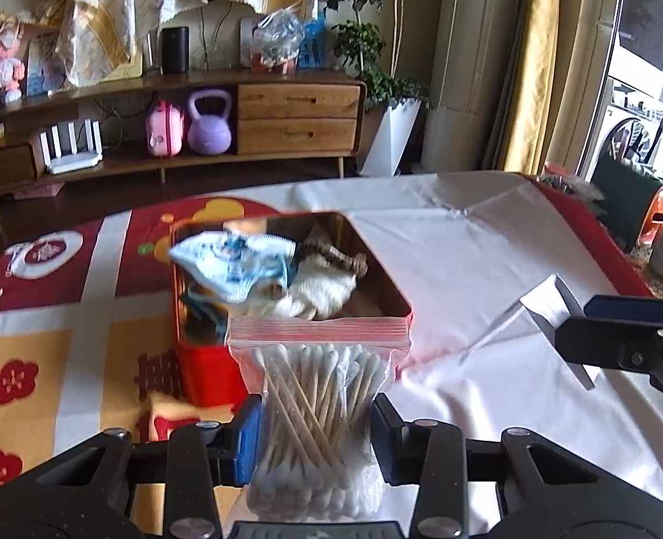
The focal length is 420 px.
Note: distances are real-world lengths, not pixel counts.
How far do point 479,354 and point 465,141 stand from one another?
164.9 centimetres

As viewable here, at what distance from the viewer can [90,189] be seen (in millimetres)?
1606

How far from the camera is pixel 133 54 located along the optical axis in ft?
4.675

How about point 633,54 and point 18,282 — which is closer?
point 18,282

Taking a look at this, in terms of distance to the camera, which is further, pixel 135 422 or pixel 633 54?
pixel 633 54

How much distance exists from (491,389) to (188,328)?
0.878 feet

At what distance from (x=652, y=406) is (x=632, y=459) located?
0.080 meters

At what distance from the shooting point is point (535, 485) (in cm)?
6.3

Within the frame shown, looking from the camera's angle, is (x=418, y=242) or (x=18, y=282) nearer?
(x=18, y=282)

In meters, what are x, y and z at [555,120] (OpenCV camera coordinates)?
(0.981, -0.668, 1.587)

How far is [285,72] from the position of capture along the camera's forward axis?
160.6cm

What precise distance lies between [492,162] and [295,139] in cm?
87.5

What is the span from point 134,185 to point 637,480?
6.127ft

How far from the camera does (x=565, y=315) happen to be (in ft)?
0.528

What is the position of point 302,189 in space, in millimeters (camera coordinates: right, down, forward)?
(-44, -120, 629)

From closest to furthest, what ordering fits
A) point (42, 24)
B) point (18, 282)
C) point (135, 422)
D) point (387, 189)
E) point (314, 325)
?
1. point (314, 325)
2. point (135, 422)
3. point (18, 282)
4. point (387, 189)
5. point (42, 24)

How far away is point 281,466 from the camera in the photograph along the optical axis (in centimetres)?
12.4

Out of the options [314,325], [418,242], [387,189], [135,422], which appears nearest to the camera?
[314,325]

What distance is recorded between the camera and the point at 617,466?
0.271 metres

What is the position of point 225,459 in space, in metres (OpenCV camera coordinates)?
(-0.026, 0.046, 0.092)

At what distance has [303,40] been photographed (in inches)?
65.92

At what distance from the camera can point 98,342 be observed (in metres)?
0.336

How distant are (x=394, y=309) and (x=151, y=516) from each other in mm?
240
